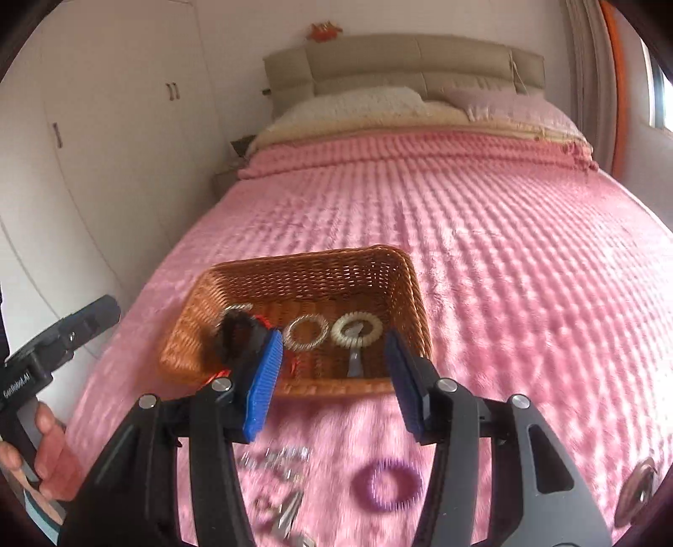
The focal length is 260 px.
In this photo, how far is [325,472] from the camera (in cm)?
18.5

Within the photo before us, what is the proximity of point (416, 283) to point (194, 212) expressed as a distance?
1.589 m

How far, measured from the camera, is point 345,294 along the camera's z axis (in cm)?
34.1

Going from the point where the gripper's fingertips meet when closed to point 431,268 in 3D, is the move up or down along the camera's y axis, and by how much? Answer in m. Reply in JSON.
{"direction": "up", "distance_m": 0.043}

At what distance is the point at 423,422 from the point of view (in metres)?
0.069

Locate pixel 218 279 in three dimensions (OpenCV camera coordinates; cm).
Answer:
(-17.3, 0.9, 35.8)

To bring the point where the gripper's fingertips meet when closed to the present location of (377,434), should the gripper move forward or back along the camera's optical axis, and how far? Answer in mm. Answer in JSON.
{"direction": "forward", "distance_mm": 79}

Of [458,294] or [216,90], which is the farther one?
[216,90]

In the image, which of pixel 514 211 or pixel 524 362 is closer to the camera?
pixel 524 362

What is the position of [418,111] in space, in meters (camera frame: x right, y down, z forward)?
(0.346, -0.676, 0.894)

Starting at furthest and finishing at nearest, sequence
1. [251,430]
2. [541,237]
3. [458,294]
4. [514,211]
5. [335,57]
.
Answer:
[335,57] > [514,211] > [541,237] > [458,294] > [251,430]

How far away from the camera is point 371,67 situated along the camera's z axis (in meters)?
1.175

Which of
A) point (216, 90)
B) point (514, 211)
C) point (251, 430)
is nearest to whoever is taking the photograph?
point (251, 430)

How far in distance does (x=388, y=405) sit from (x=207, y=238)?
541 mm

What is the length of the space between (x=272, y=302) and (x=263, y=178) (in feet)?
2.107

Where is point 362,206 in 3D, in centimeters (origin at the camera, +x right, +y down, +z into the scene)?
(5.8, -14.5, 55.1)

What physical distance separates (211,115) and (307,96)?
762mm

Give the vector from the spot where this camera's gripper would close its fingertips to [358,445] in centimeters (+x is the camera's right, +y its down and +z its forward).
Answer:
(2.0, 12.3, 7.2)

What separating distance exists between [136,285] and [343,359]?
123.5 centimetres

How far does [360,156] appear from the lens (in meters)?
0.837

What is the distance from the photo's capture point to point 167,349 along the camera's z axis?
24.7 centimetres

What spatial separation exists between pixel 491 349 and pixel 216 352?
1.051ft

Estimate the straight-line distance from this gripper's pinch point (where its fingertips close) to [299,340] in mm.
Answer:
166

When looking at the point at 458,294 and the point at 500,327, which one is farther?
the point at 458,294

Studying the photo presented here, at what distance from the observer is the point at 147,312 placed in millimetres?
397

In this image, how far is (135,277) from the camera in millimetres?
1000

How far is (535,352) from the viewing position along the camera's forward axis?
226mm
